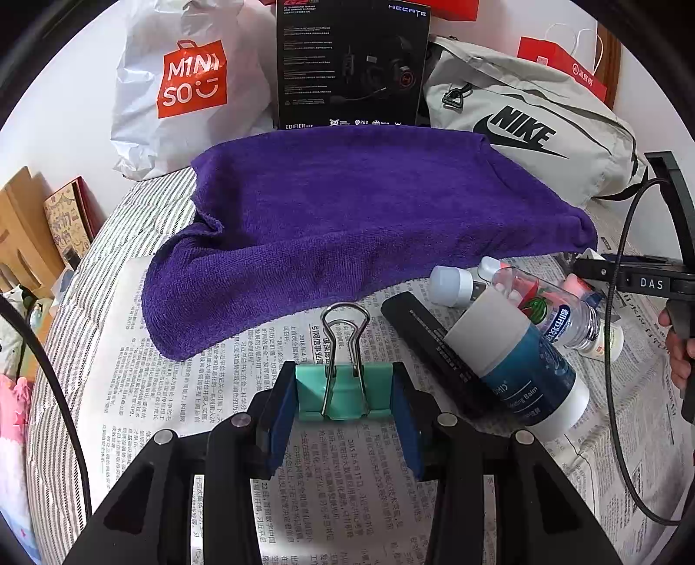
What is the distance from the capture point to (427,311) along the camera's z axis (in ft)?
0.451

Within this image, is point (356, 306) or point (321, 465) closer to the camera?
point (321, 465)

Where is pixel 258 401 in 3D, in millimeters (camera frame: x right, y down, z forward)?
(-30, 35, 87)

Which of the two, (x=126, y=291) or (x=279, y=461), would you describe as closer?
(x=279, y=461)

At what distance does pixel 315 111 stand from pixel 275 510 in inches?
16.51

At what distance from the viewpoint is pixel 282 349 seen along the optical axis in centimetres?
13.2

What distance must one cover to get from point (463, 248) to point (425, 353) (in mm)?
73

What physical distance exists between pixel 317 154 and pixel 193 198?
6.06 inches

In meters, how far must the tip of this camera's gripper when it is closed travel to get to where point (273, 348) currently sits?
0.037

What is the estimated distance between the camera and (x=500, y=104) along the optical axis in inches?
9.85

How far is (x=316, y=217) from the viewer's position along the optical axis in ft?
0.633

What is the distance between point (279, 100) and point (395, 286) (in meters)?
0.318

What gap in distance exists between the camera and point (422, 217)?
19.8 cm

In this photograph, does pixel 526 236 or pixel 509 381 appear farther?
pixel 526 236

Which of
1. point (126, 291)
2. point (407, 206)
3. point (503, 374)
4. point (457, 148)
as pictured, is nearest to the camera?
point (503, 374)

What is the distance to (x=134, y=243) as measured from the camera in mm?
187

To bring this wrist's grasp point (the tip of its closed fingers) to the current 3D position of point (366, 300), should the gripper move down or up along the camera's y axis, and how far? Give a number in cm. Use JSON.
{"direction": "up", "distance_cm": 3.6}

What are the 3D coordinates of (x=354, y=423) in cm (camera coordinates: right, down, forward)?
(0.5, 5.3, 10.9)

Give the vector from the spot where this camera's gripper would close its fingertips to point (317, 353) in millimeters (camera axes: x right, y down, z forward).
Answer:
(-13, -9, 1)

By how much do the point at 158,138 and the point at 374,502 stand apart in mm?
389

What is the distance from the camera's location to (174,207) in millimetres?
217

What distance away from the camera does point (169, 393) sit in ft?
0.363

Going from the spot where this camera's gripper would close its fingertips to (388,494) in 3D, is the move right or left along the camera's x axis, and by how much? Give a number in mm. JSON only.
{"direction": "right", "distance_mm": 19}

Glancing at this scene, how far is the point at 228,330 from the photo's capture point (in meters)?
0.132

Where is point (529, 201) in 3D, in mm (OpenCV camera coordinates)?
(203, -110, 225)

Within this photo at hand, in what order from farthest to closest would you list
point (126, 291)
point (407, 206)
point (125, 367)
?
point (407, 206) > point (126, 291) > point (125, 367)

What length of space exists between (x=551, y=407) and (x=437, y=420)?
0.056 metres
